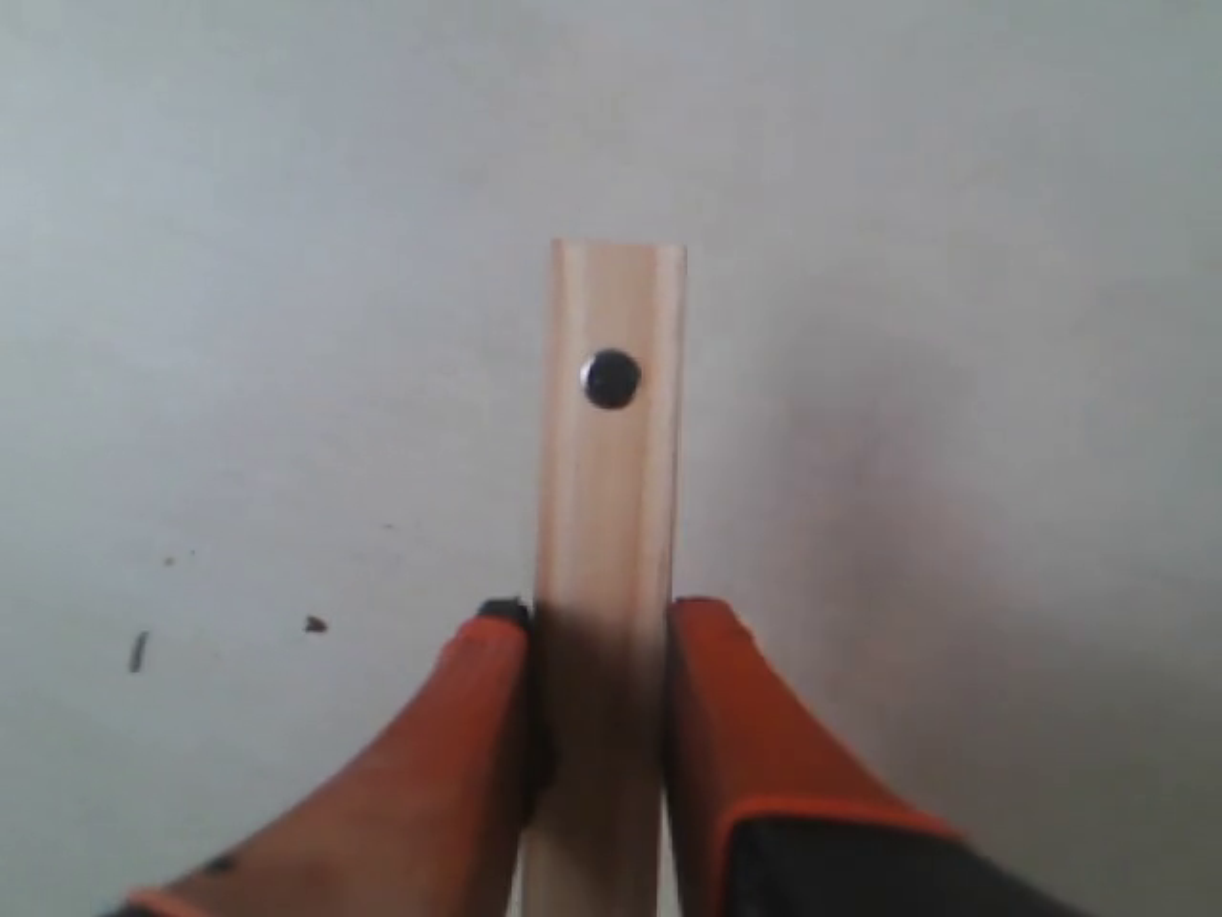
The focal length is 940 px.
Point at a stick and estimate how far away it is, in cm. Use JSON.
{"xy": [617, 295], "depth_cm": 10.3}
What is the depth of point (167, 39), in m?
0.177
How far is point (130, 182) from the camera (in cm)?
17.8
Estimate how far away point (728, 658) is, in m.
0.096
